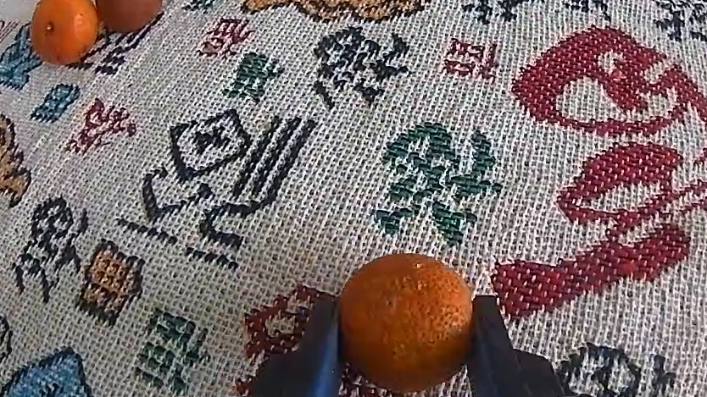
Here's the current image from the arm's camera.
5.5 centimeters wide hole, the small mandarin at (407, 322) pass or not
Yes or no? Yes
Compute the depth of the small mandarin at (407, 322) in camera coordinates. 107 millimeters
